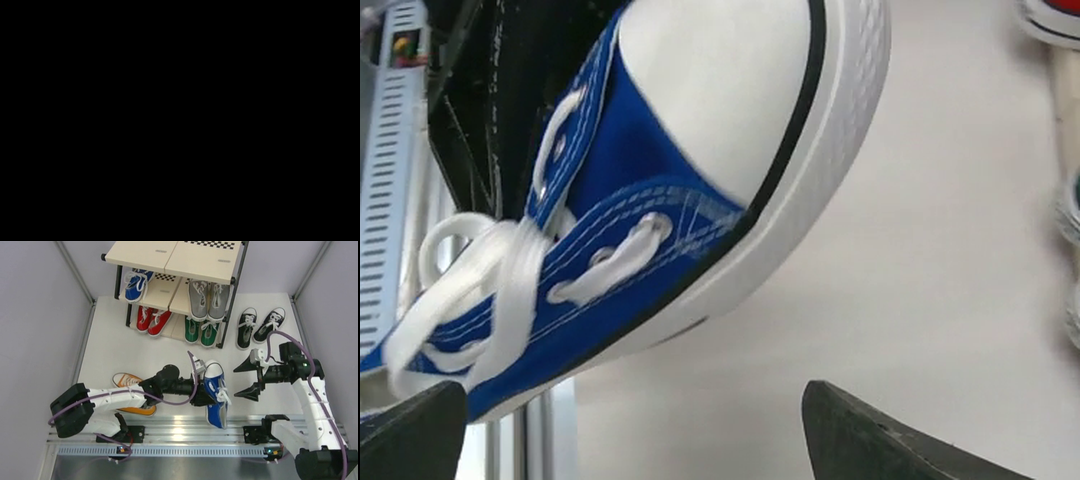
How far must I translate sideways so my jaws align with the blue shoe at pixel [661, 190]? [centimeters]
Right by 0.8 cm.
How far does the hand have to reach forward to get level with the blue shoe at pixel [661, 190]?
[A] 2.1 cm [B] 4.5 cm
[B] 4.5 cm
